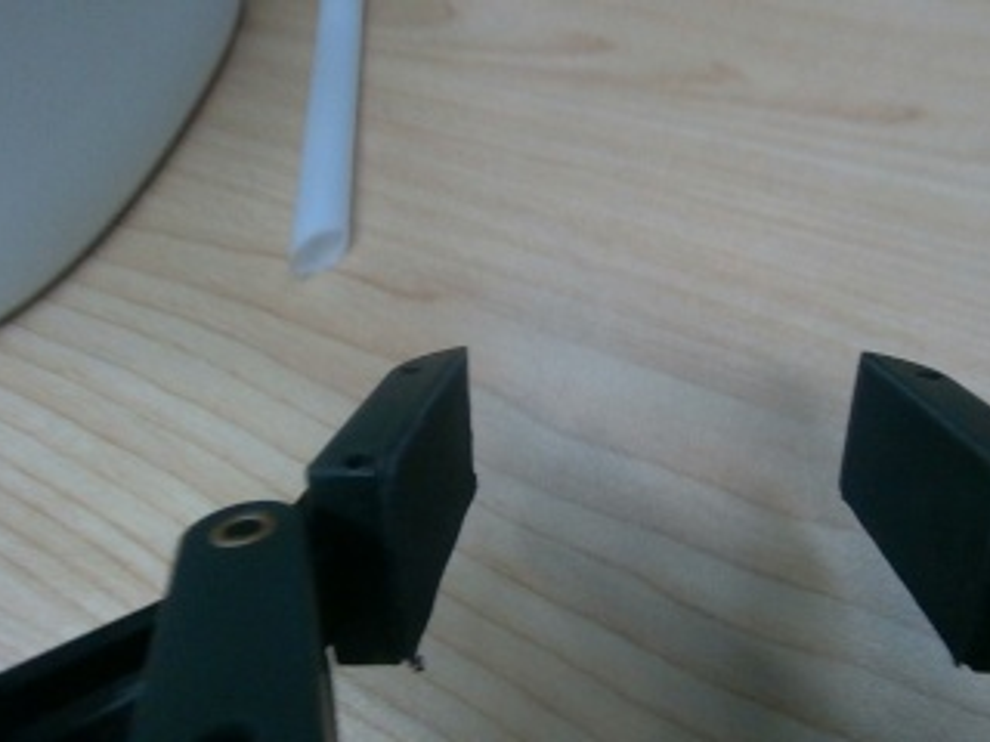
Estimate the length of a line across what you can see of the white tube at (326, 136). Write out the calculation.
Real size ≈ 1.2 cm
Edge pixels: (305, 134), (357, 140)
Size in pixels = √((357 − 305)² + (140 − 134)²) = 52 px
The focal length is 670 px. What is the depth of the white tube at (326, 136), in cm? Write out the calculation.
Depth = focal length × real size / size in pixels = 670 × 1.2 / 52 = 15.5 cm
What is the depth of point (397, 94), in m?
0.182
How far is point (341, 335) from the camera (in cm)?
14.3
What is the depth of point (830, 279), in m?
0.144
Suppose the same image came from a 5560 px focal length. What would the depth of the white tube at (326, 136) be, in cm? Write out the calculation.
Depth = focal length × real size / size in pixels = 5560 × 1.2 / 52 = 128.3 cm
